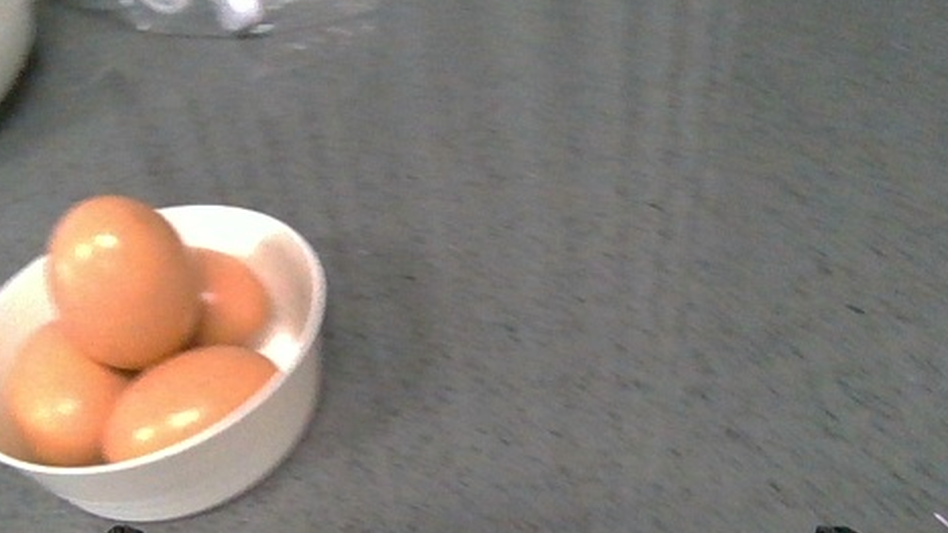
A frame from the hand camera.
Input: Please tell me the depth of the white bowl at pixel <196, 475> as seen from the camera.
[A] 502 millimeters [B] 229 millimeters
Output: [B]
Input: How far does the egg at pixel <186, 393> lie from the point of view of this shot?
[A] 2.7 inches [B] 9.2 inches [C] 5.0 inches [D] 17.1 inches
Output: [B]
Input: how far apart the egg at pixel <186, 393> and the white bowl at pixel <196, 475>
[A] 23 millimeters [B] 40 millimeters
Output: [A]
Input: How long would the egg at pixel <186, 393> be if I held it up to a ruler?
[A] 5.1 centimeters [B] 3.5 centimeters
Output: [A]
